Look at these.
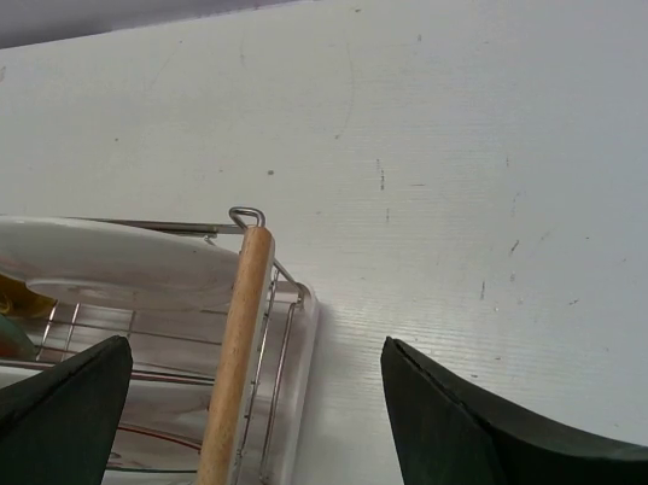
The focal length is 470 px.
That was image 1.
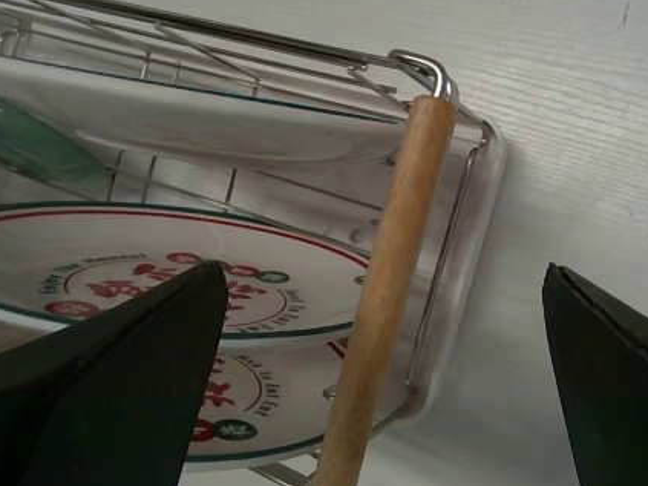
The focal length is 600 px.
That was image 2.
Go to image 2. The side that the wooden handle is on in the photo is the right.
